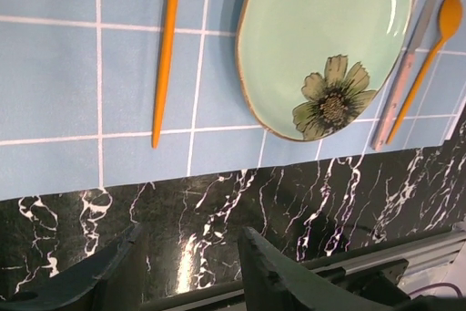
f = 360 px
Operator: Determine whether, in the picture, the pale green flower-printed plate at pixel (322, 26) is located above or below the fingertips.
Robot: In the picture, the pale green flower-printed plate at pixel (322, 26) is above the fingertips.
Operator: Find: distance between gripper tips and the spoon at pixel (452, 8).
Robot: About 43.6 centimetres.
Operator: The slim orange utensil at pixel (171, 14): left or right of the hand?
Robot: Pretty sure it's left.
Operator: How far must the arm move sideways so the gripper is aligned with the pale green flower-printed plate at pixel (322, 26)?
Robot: 11.4 centimetres right, more or less.
